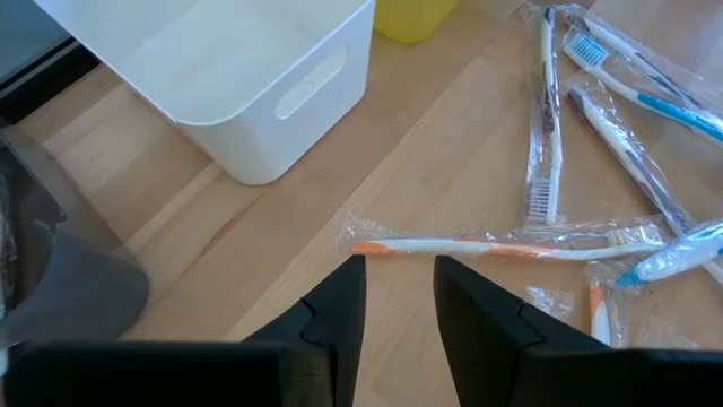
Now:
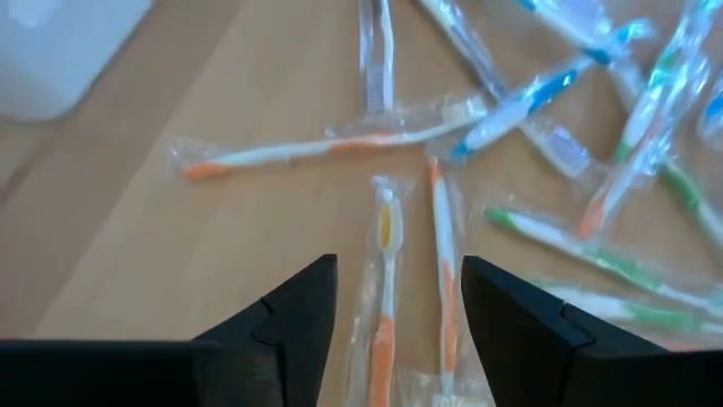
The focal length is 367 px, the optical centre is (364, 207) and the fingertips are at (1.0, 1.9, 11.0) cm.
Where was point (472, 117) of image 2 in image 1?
[645, 245]
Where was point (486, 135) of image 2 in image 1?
[661, 267]
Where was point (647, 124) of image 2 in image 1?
out of view
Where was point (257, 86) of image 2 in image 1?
[426, 182]
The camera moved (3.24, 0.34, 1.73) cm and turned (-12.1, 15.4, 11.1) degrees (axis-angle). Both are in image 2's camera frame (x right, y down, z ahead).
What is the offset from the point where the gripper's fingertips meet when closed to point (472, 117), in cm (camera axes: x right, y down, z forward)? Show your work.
Same point in image 1: (645, 245)
Lens distortion: small, but the point shifts too little to triangulate reliably
Estimated depth ≈ 22.6 cm
Right of the camera = (x − centre x) × depth ÷ focal length = (472 − 364) × 22.6 ÷ 367 = 6.7 cm
Down from the camera = (y − centre y) × depth ÷ focal length = (117 − 207) × 22.6 ÷ 367 = -5.5 cm
Offset = (right, down, depth) − fingertips = (6.7, -5.5, 22.6) − (1.0, 1.9, 11.0) = (5.7, -7.4, 11.6) cm
Would closing now pinch that exact spot? no
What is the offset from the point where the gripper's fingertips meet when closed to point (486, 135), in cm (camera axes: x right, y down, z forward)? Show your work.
Same point in image 1: (661, 267)
Lens distortion: small, but the point shifts too little to triangulate reliably
Estimated depth ≈ 21.9 cm
Right of the camera = (x − centre x) × depth ÷ focal length = (486 − 364) × 21.9 ÷ 367 = 7.3 cm
Down from the camera = (y − centre y) × depth ÷ focal length = (135 − 207) × 21.9 ÷ 367 = -4.3 cm
Offset = (right, down, depth) − fingertips = (7.3, -4.3, 21.9) − (1.0, 1.9, 11.0) = (6.3, -6.2, 10.9) cm
Would closing now pinch that exact spot? no
